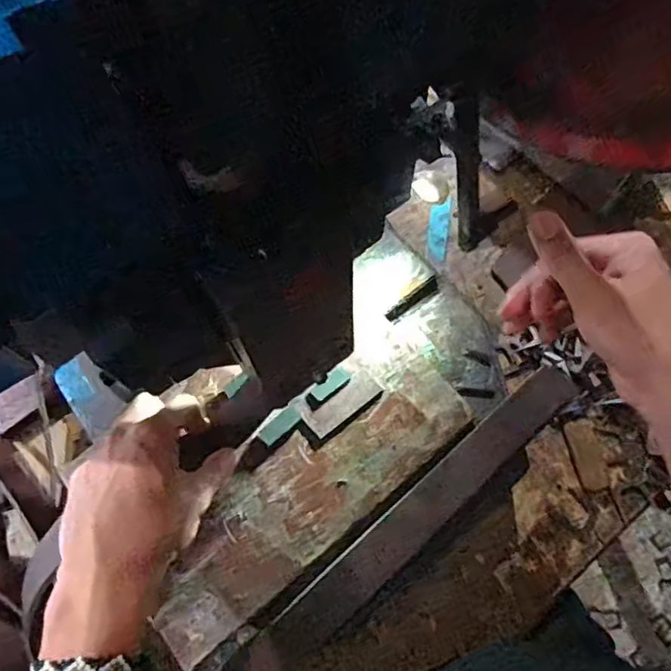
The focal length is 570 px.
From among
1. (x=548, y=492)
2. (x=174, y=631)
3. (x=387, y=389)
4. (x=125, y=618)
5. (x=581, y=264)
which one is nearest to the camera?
(x=125, y=618)

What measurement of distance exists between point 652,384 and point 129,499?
0.31m

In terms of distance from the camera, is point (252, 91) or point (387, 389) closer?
point (252, 91)

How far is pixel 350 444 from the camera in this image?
0.45 meters

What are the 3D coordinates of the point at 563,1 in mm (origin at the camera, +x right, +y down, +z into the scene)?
(102, -150, 254)

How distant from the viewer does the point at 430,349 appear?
496 mm

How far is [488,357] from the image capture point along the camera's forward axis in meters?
0.49

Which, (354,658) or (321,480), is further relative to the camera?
(354,658)

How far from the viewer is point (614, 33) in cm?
24.3

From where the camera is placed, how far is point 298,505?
1.406 ft

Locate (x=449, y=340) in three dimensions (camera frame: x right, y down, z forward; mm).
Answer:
(101, 4, 499)

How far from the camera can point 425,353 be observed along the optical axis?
1.624ft

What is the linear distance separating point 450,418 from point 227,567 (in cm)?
20.1

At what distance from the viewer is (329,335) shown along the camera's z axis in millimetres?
366

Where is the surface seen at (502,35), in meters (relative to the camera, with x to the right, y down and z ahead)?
(0.082, -0.148, 0.279)

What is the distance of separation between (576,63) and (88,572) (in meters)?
0.36

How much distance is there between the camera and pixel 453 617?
50.1cm

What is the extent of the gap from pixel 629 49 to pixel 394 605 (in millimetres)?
455

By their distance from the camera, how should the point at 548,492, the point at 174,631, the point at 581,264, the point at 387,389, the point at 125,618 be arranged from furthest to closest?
the point at 548,492, the point at 387,389, the point at 174,631, the point at 581,264, the point at 125,618

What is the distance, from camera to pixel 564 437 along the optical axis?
0.55 m

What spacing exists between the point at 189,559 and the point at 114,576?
11.0cm

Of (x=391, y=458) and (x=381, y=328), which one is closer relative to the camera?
(x=391, y=458)
